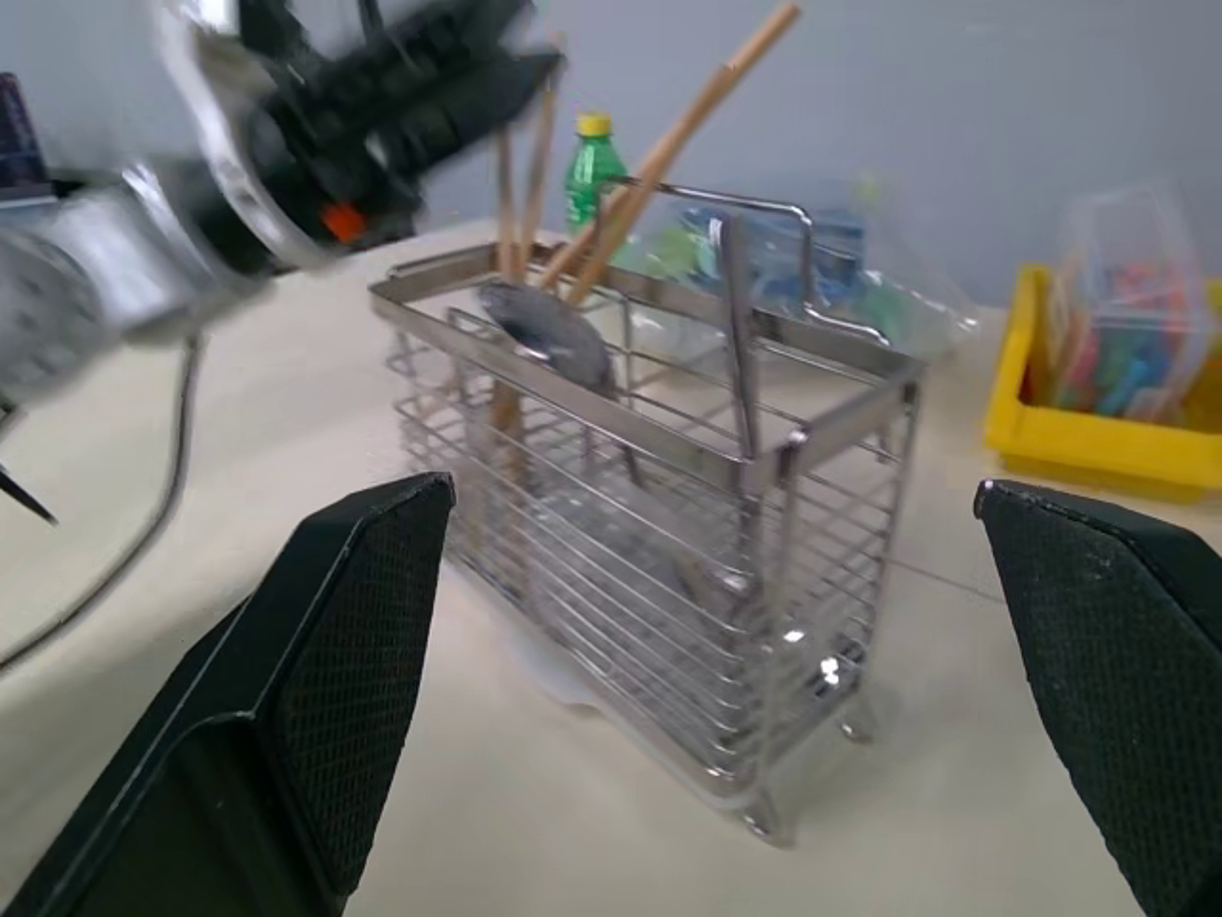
| the metal spoon seen at (545, 327) width, estimated | 19 mm. |
| camera-to-metal spoon seen at (545, 327) distance | 225 mm. |
| length estimate for the metal spoon seen at (545, 327) | 46 mm. |
